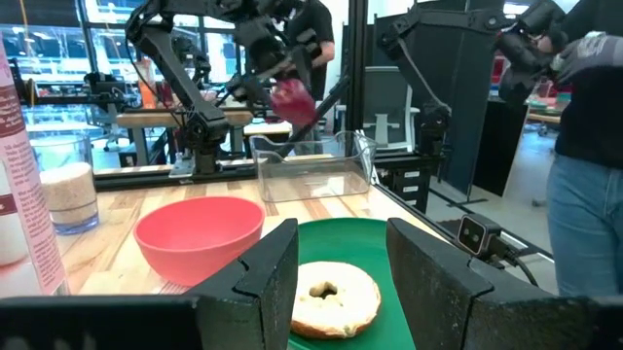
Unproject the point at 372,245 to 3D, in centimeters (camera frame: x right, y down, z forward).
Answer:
(8.1, 9.4, 44.0)

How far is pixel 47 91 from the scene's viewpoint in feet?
11.022

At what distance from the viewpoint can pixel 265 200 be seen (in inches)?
24.88

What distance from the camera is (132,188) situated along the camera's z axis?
2.292ft

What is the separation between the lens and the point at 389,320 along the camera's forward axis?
0.316m

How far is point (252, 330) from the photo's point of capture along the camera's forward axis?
5.5cm

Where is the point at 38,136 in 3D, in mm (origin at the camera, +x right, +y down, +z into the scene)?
(-432, -65, 488)

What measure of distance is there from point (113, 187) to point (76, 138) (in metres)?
0.215

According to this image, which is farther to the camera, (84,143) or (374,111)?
(374,111)

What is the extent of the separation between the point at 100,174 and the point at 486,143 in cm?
324.4

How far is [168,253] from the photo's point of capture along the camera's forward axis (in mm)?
318

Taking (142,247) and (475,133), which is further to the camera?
(475,133)

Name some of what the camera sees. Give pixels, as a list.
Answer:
- person (594,146)

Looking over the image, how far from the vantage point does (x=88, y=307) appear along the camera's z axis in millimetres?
35

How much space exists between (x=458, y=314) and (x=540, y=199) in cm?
360.4

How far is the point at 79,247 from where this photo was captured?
466 millimetres

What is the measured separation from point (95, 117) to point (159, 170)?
3415 mm

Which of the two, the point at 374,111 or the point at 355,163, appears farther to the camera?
the point at 374,111
